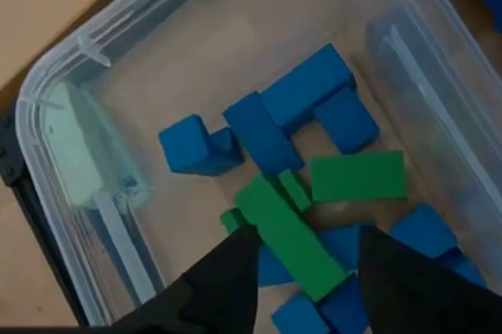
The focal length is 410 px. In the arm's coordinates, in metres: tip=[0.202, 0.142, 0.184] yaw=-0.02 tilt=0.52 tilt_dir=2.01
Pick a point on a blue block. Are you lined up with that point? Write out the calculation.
Blue block: at (342, 114)
Spot straight below the gripper: (356, 228)
Gap right in the image: about -0.004 m
Gap up in the image: about 0.075 m
Image right, in the arm's axes = (cos(yaw), sin(yaw)) = (cos(-0.02), sin(-0.02)) = (1.000, -0.020)
Image up, in the arm's axes = (-sin(yaw), cos(yaw)) = (0.020, 1.000)
Move = gap right * image right + gap up * image up = -0.004 * (1.000, -0.020) + 0.075 * (0.020, 1.000) = (-0.003, 0.075) m
Goal = tip + move = (0.202, 0.142) + (-0.003, 0.075) = (0.199, 0.217) m
Distance to move = sqrt((-0.003)^2 + 0.075^2) = 0.075 m
Lined up (within 0.02 m)? 0.075 >= 0.02, so no
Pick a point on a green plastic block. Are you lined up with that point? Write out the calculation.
Green plastic block: at (292, 182)
Spot straight below the gripper: (356, 228)
Gap right in the image: about -0.040 m
Gap up in the image: about 0.031 m
Image right, in the arm's axes = (cos(yaw), sin(yaw)) = (cos(-0.02), sin(-0.02)) = (1.000, -0.020)
Image up, in the arm's axes = (-sin(yaw), cos(yaw)) = (0.020, 1.000)
Move = gap right * image right + gap up * image up = -0.040 * (1.000, -0.020) + 0.031 * (0.020, 1.000) = (-0.039, 0.032) m
Goal = tip + move = (0.202, 0.142) + (-0.039, 0.032) = (0.163, 0.174) m
Distance to move = sqrt((-0.039)^2 + 0.032^2) = 0.050 m
Lined up (within 0.02 m)? 0.050 >= 0.02, so no
